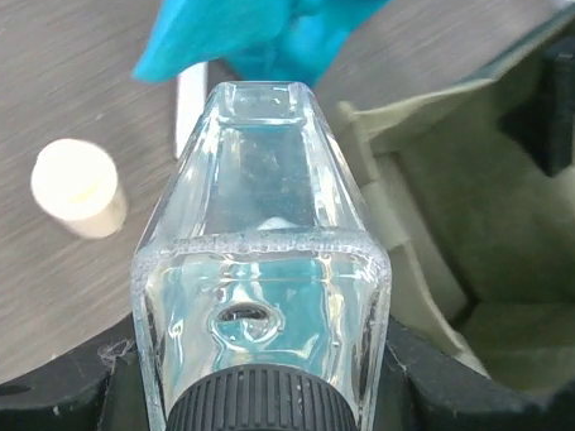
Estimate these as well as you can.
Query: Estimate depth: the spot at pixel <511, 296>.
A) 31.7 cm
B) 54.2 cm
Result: B
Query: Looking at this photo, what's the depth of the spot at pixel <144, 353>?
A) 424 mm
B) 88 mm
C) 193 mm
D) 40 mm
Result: B
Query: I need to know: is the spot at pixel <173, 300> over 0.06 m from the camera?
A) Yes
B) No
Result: A
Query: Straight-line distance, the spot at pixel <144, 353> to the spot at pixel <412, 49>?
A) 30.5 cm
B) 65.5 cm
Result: B
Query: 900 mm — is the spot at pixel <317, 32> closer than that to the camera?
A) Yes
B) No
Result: A
